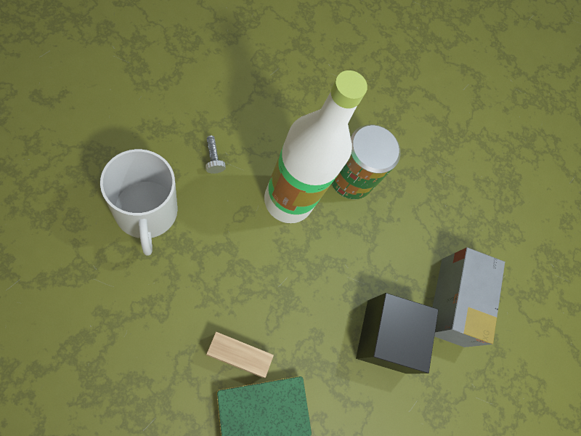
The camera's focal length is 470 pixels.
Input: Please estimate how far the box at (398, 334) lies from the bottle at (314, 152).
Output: 267 millimetres.
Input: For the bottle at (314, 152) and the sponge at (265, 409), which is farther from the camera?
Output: The sponge.
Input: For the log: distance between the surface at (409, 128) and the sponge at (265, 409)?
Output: 500 millimetres.
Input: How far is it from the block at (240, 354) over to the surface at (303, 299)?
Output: 123 millimetres.
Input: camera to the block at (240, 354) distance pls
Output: 595 millimetres.
